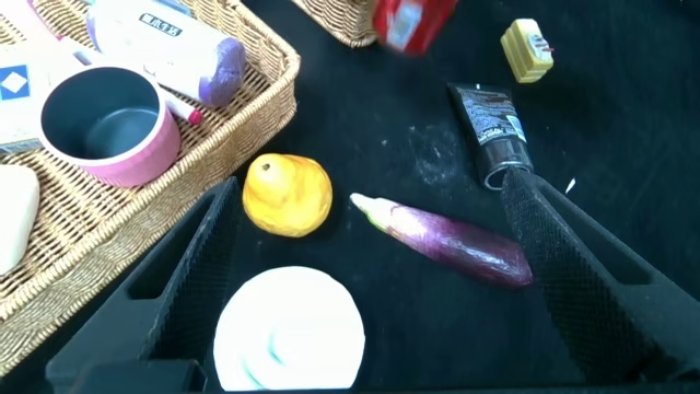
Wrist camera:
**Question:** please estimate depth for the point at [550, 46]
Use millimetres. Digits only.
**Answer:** 440

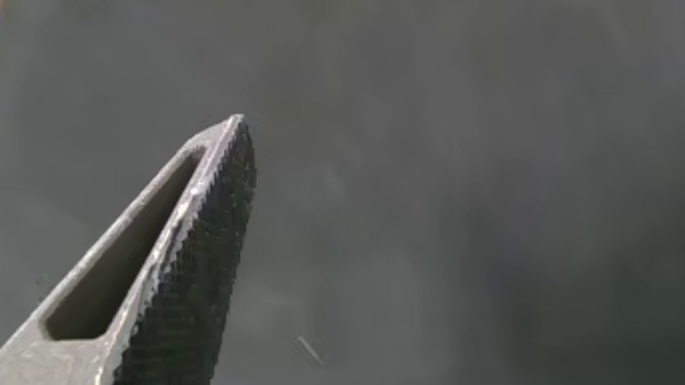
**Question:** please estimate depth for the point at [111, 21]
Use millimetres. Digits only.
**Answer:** 398

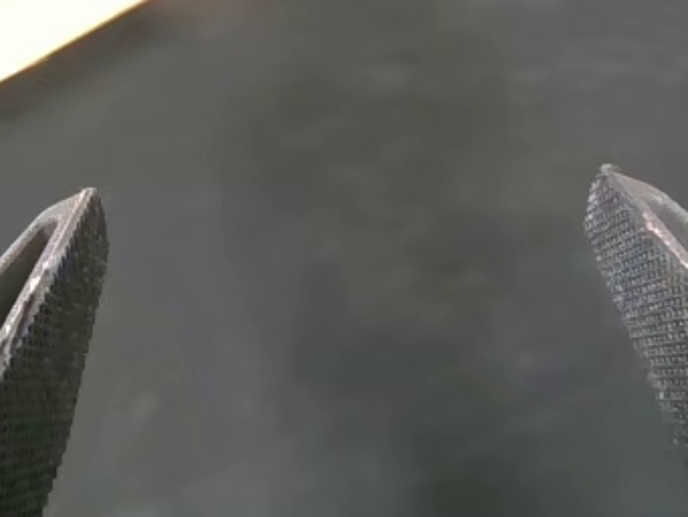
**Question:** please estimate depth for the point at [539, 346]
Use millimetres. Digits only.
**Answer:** 316

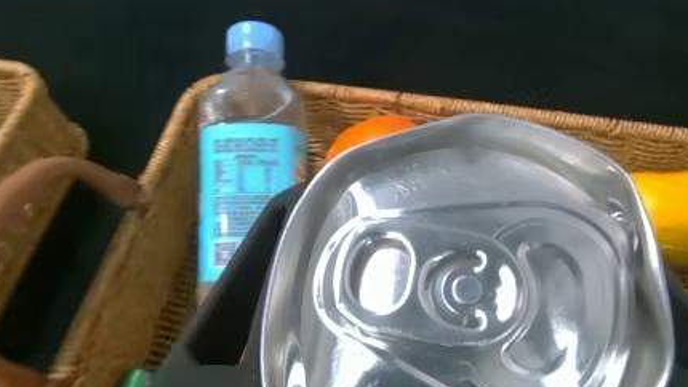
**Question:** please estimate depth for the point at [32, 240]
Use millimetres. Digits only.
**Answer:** 361

